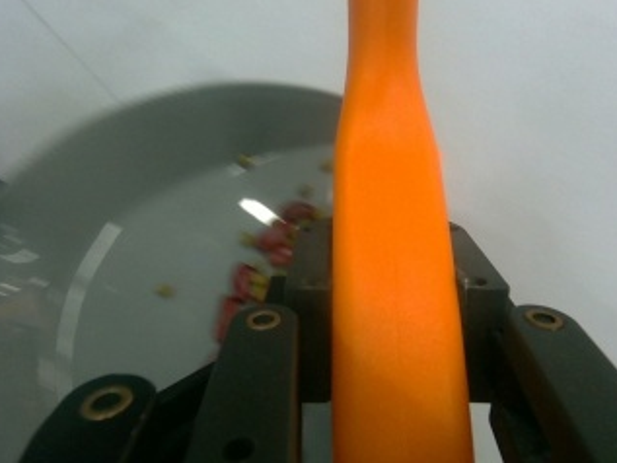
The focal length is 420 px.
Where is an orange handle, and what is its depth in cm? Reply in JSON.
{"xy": [399, 376], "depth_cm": 7.0}
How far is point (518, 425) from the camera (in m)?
0.068
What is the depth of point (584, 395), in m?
0.054
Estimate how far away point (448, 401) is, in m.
0.069
